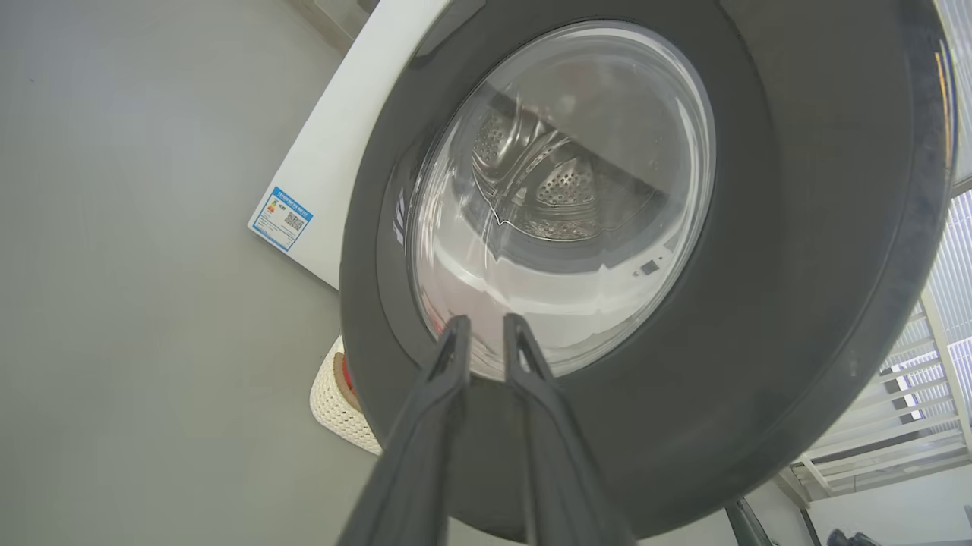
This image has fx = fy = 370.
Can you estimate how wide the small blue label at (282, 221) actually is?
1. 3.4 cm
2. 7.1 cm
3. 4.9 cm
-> 2
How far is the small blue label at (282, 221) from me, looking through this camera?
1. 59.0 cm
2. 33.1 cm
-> 1
